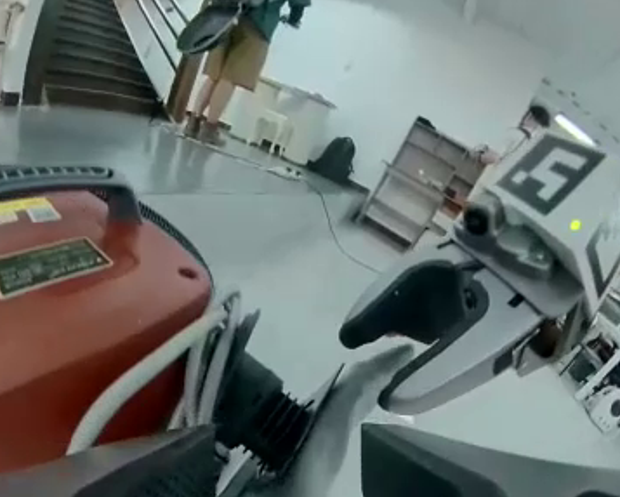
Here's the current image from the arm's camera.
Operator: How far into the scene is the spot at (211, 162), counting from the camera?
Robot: 1.17 meters
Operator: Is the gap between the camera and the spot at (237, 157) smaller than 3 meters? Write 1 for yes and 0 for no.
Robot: 1
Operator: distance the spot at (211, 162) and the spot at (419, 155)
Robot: 2.29 meters
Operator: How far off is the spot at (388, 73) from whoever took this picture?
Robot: 2.71 meters
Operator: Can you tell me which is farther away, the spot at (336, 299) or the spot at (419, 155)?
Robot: the spot at (419, 155)
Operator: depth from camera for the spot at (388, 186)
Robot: 2.87 meters
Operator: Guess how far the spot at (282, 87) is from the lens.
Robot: 2.78 meters
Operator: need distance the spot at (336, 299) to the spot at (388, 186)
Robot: 2.06 meters
